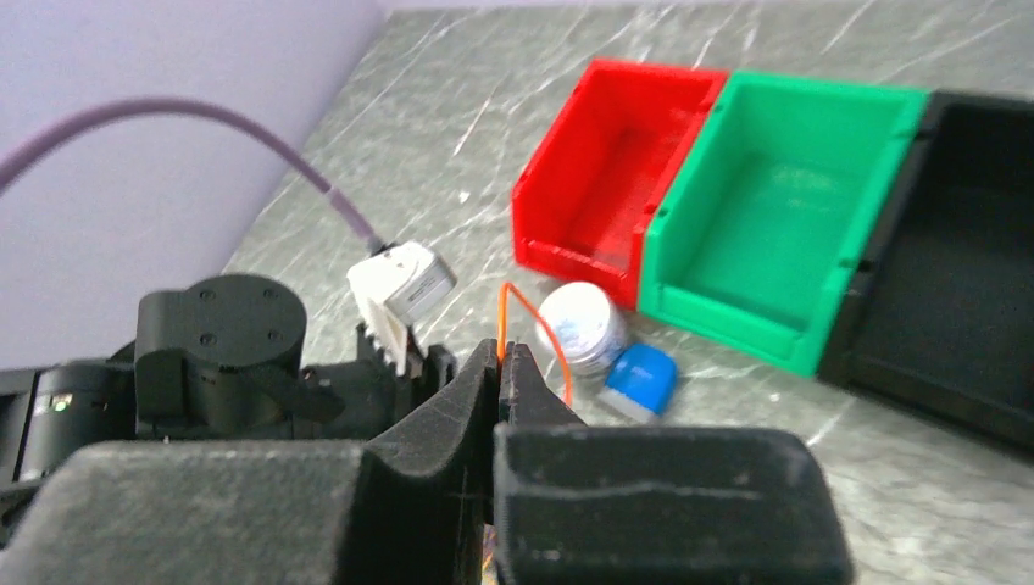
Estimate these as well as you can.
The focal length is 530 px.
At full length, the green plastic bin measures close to seven inches.
